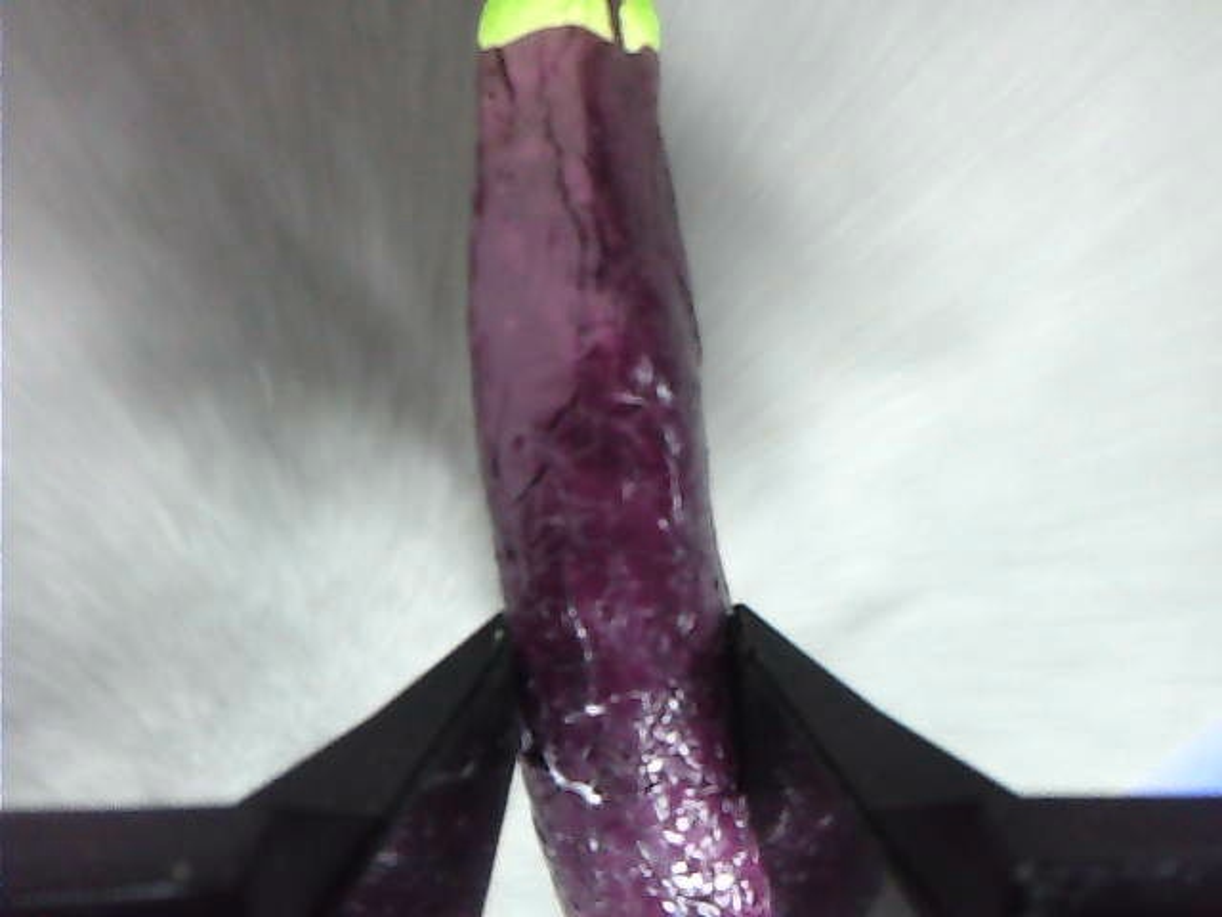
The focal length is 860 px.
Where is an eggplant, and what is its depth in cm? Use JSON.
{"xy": [583, 319], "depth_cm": 10.0}
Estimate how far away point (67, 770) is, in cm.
17.9
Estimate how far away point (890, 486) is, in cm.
17.9
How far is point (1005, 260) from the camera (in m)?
0.169
